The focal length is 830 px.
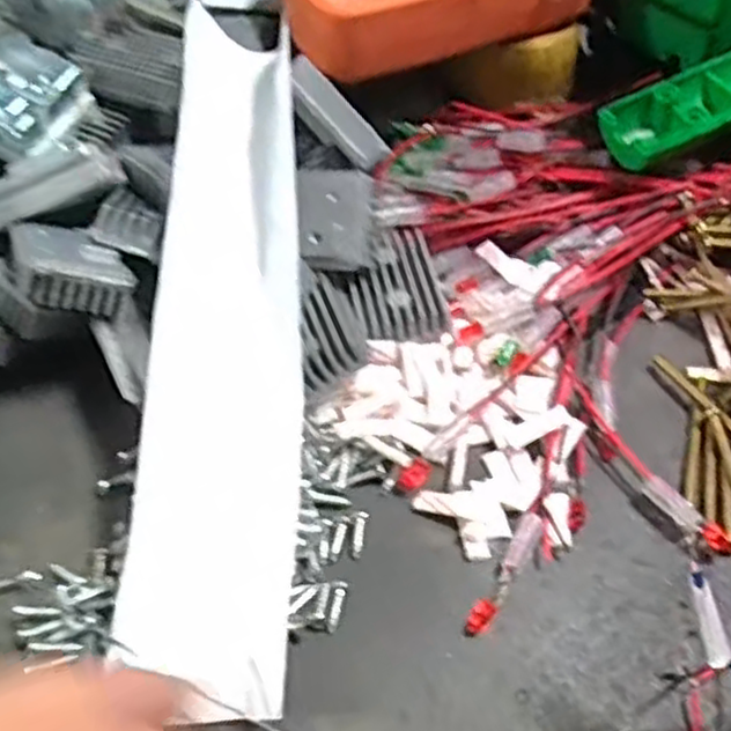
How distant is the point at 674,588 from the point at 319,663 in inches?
4.12

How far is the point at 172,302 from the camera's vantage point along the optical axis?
0.796 ft

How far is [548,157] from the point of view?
0.331m

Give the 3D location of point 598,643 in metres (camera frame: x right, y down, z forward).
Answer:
(0.066, 0.078, 0.235)

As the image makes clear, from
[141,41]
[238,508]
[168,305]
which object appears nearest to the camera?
[238,508]

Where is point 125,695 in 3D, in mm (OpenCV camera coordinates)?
(-40, 56, 145)

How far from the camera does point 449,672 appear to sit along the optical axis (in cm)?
22.9

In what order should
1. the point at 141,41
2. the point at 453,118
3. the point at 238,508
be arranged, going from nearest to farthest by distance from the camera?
1. the point at 238,508
2. the point at 141,41
3. the point at 453,118

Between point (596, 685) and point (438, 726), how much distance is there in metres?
0.045

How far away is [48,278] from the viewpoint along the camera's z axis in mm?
248

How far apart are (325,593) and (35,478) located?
0.333 ft

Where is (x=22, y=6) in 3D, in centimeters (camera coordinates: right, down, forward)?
(-12.9, -13.5, 31.6)

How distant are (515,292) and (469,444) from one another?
0.062 metres

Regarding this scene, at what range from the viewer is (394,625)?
0.774 feet

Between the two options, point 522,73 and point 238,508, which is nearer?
point 238,508

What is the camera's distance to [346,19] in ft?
1.002

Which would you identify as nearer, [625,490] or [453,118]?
[625,490]

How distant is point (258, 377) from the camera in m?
0.234

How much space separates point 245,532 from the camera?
21.7cm

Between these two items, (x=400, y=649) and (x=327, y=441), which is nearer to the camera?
(x=400, y=649)

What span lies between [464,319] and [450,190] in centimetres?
6.2

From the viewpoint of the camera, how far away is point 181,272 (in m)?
0.248

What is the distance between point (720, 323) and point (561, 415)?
0.081 m
